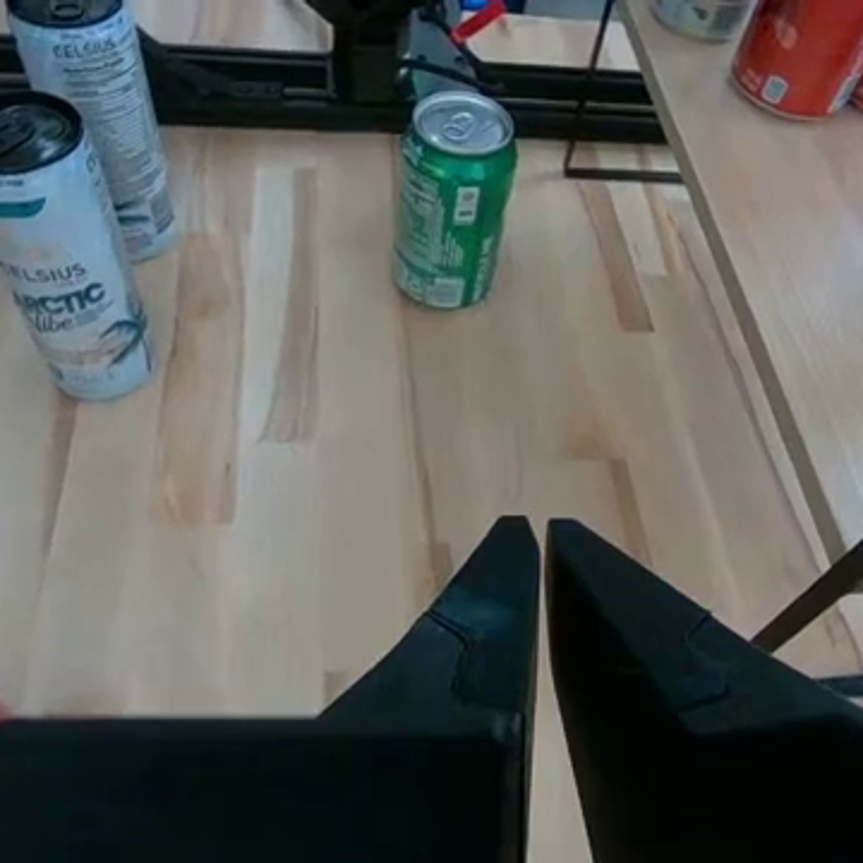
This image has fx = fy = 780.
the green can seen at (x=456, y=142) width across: 0.060 m
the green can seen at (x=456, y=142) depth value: 0.409 m
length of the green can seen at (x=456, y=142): 0.126 m
